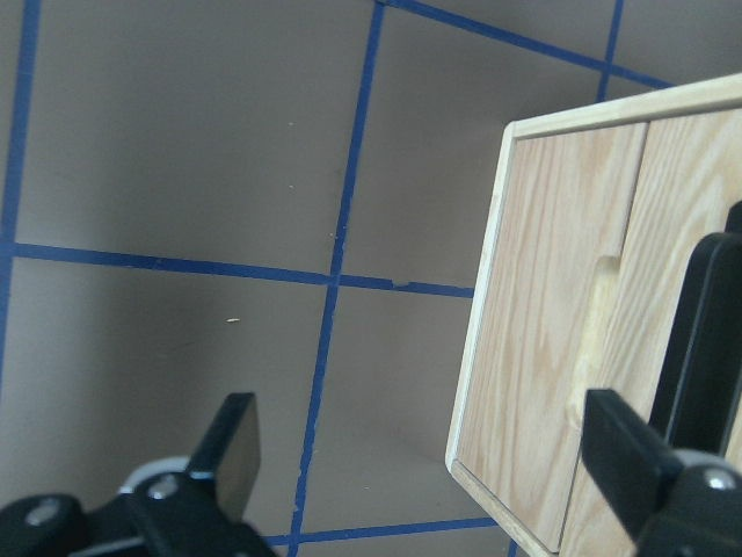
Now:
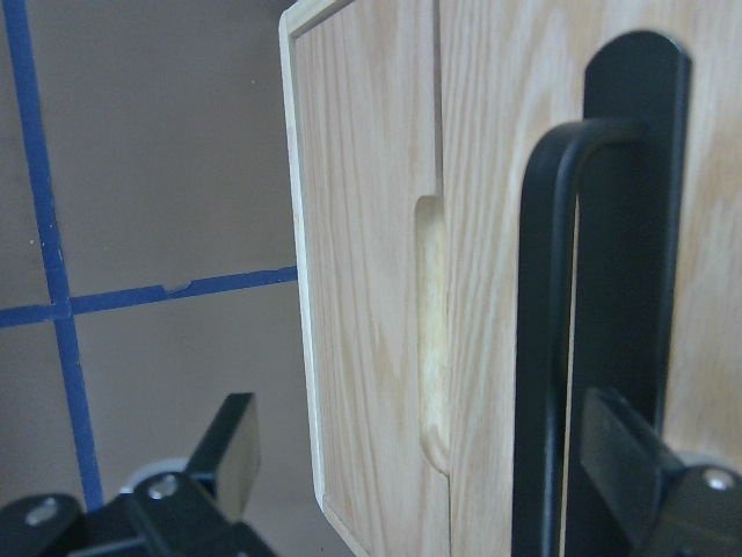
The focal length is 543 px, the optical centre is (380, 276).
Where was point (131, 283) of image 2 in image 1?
[375, 274]
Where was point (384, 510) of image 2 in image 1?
[517, 463]
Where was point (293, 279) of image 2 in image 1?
[470, 297]
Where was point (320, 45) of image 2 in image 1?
[540, 150]
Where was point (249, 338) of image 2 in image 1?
[433, 330]
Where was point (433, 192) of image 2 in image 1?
[613, 254]
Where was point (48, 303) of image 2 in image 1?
[328, 274]
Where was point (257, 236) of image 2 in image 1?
[456, 262]
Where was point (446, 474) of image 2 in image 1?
[579, 434]
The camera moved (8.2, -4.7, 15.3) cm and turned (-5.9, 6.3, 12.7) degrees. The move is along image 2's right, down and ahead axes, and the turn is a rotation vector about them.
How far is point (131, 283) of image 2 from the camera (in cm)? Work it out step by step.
In image 1: (375, 274)
Lens distortion: small
Corrected for the turn = (375, 274) rotated by (5.9, -6.3, -12.7) degrees = (309, 226)
Disparity in x = 309 − 131 = 178 px
Pixels from centre = 309 − 380 = -71 px
Depth = (focal length × move right − pixels from centre × move ahead) ÷ disparity = (543 × 8.2 − (-71) × 15.3) ÷ 178 = (4452.6 − (-1086.3)) ÷ 178 = 5538.9 ÷ 178 = 31.1 cm
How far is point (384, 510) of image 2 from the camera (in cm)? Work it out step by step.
In image 1: (517, 463)
Lens distortion: small
Corrected for the turn = (517, 463) rotated by (5.9, -6.3, -12.7) degrees = (482, 373)
Disparity in y = 373 − 510 = -137 px
Pixels from centre = 373 − 276 = 97 px
Depth = (focal length × move down − pixels from centre × move ahead) ÷ disparity = (543 × (-4.7) − 97 × 15.3) ÷ (-137) = (-2552.1 − 1484.1) ÷ (-137) = -4036.2 ÷ (-137) = 29.5 cm
